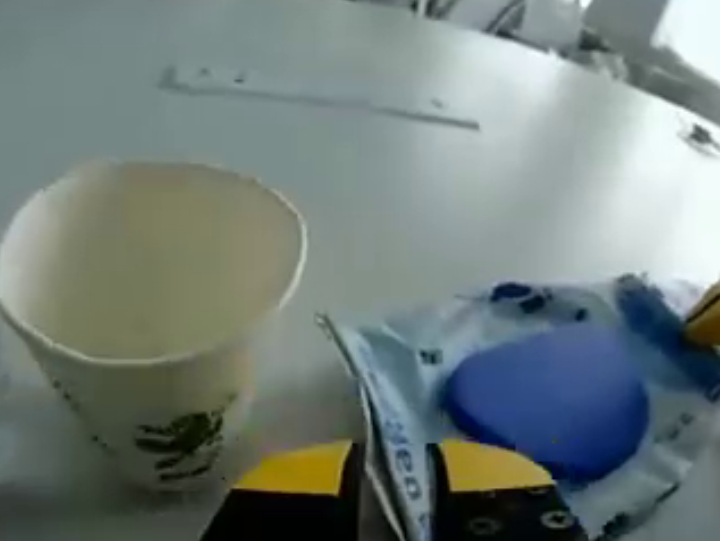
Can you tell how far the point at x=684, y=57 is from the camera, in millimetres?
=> 1963 mm
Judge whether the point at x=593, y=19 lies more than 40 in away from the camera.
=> yes
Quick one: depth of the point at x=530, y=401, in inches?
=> 7.0 in
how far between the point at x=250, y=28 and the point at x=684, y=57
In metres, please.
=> 2.515 m
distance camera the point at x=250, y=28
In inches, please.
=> 20.6 in
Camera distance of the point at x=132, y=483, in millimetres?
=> 126 mm
